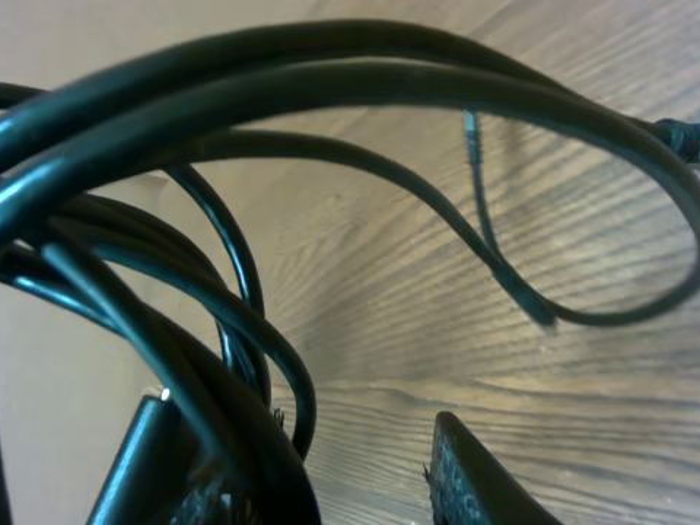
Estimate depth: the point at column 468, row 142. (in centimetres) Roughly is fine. around 29 centimetres
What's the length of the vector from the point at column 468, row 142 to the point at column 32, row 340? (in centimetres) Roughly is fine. around 80 centimetres
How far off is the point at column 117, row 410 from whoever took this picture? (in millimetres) around 832 millimetres
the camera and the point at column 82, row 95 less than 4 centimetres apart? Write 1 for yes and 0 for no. 0
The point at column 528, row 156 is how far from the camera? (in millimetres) around 248 millimetres
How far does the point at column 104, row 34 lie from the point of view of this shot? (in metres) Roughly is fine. around 0.53 metres
